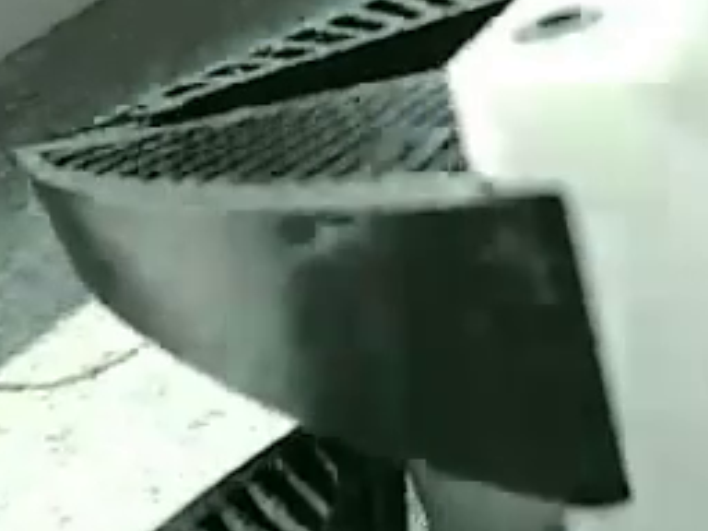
d(the spot at pixel <598, 413>, the spot at pixel <546, 272>) (centimeters): 1.0
camera depth of the spot at pixel <59, 405> (centimeters): 32.9
more distant: the spot at pixel <17, 211> or the spot at pixel <546, 272>: spot at pixel <17, 211>
nearer to lens (the spot at pixel <225, 418> / the spot at pixel <17, 114>): spot at pixel <225, 418>
the spot at pixel <598, 413> observed depth (centimeters): 7.6
the spot at pixel <67, 499> depth (centimeters): 30.1
